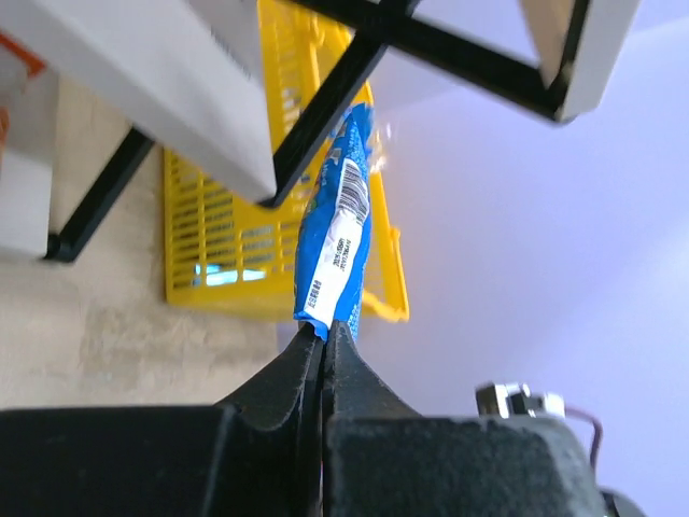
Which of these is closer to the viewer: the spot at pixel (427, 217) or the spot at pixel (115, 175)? the spot at pixel (115, 175)
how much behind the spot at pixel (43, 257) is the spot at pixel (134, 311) approx. 95 millimeters
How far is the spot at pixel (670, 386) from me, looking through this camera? approx. 594 millimeters
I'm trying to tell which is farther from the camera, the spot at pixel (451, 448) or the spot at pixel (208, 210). the spot at pixel (208, 210)
